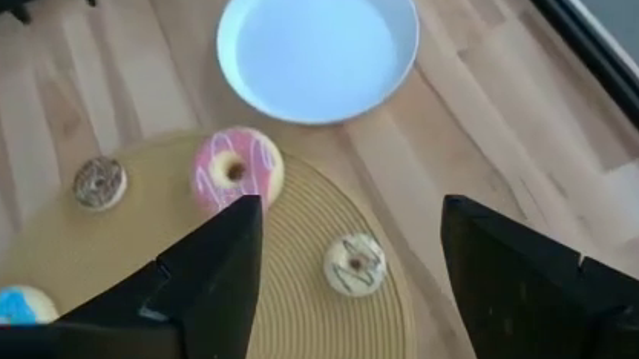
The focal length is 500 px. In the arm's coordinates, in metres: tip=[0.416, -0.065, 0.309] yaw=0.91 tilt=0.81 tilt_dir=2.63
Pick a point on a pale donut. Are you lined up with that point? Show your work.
Pale donut: pixel (356, 255)
Where the gripper would land, going straight down: (389, 331)
Error right in the picture ≈ -0.024 m
Error up in the picture ≈ 0.056 m
Picture right, in the arm's axes = (cos(yaw), sin(yaw)) = (cos(0.91), sin(0.91)) = (0.614, 0.790)
Picture up, in the arm's axes = (-sin(yaw), cos(yaw)) = (-0.790, 0.614)
Move = error right × picture right + error up × picture up = -0.024 × (0.614, 0.790) + 0.056 × (-0.790, 0.614) = (-0.059, 0.015) m
Target = tip + move = (0.416, -0.065) + (-0.059, 0.015) = (0.357, -0.050) m
Distance to move = √((-0.059)² + 0.015²) = 0.061 m
Lined up (within 0.02 m)? 0.061 ≥ 0.02, so no
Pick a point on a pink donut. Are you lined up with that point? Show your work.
Pink donut: pixel (236, 160)
Where the gripper would land, going straight down: (389, 331)
Error right in the picture ≈ -0.125 m
Error up in the picture ≈ 0.140 m
Picture right, in the arm's axes = (cos(yaw), sin(yaw)) = (cos(0.91), sin(0.91)) = (0.614, 0.790)
Picture up, in the arm's axes = (-sin(yaw), cos(yaw)) = (-0.790, 0.614)
Move = error right × picture right + error up × picture up = -0.125 × (0.614, 0.790) + 0.140 × (-0.790, 0.614) = (-0.187, -0.013) m
Target = tip + move = (0.416, -0.065) + (-0.187, -0.013) = (0.229, -0.078) m
Distance to move = √((-0.187)² + (-0.013)²) = 0.187 m
Lined up (within 0.02 m)? 0.187 ≥ 0.02, so no
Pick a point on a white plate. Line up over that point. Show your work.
White plate: pixel (319, 26)
Where the gripper would land, going straight down: (389, 331)
Error right in the picture ≈ -0.053 m
Error up in the picture ≈ 0.290 m
Picture right, in the arm's axes = (cos(yaw), sin(yaw)) = (cos(0.91), sin(0.91)) = (0.614, 0.790)
Picture up, in the arm's axes = (-sin(yaw), cos(yaw)) = (-0.790, 0.614)
Move = error right × picture right + error up × picture up = -0.053 × (0.614, 0.790) + 0.290 × (-0.790, 0.614) = (-0.262, 0.136) m
Target = tip + move = (0.416, -0.065) + (-0.262, 0.136) = (0.154, 0.071) m
Distance to move = √((-0.262)² + 0.136²) = 0.295 m
Already lined up (within 0.02 m)? 0.295 ≥ 0.02, so no
